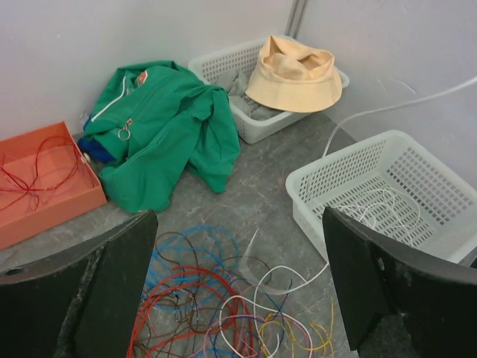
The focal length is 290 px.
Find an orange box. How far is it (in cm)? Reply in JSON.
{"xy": [43, 154], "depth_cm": 58.4}
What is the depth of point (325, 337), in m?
0.463
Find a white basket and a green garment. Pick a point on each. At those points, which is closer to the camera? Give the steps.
White basket: at (209, 66), depth ≈ 71.9 cm
Green garment: at (176, 117), depth ≈ 54.7 cm
Depths: 54.7 < 71.9
Closer to the camera: green garment
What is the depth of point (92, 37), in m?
0.546
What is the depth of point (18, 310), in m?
0.058
